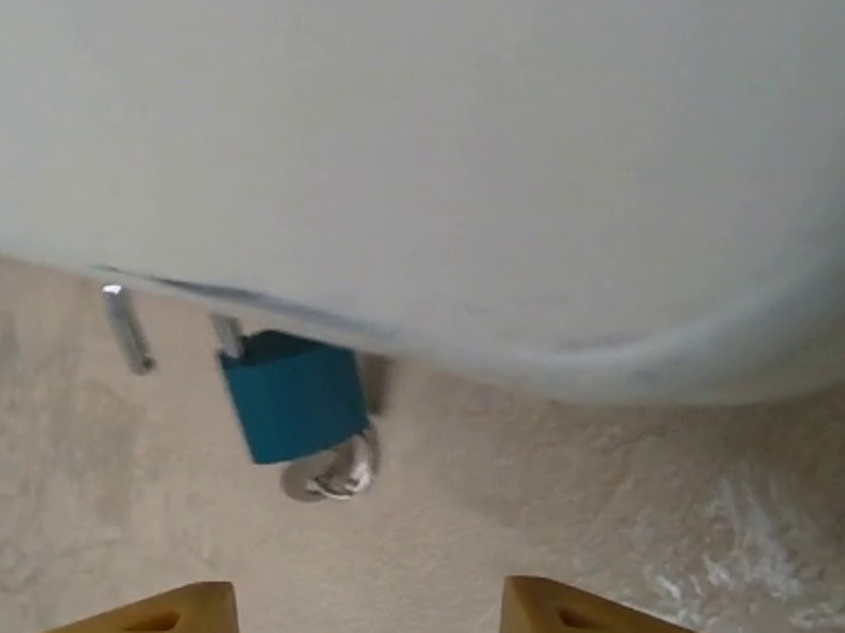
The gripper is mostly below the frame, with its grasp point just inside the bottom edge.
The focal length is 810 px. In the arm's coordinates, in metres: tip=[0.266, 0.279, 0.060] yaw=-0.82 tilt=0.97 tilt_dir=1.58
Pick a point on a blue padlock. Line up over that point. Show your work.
Blue padlock: pixel (295, 387)
Where the gripper would land: (597, 570)
Error right in the picture: about -0.046 m
Error up in the picture: about 0.030 m
Picture right, in the arm's axes = (cos(yaw), sin(yaw)) = (cos(-0.82), sin(-0.82)) = (0.682, -0.731)
Picture up, in the arm's axes = (-sin(yaw), cos(yaw)) = (0.731, 0.682)
Move = error right * picture right + error up * picture up = -0.046 * (0.682, -0.731) + 0.030 * (0.731, 0.682) = (-0.009, 0.054) m
Goal = tip + move = (0.266, 0.279) + (-0.009, 0.054) = (0.257, 0.333) m
Distance to move = sqrt((-0.009)^2 + 0.054^2) = 0.055 m
Lined up already (within 0.02 m)? 0.055 >= 0.02, so no
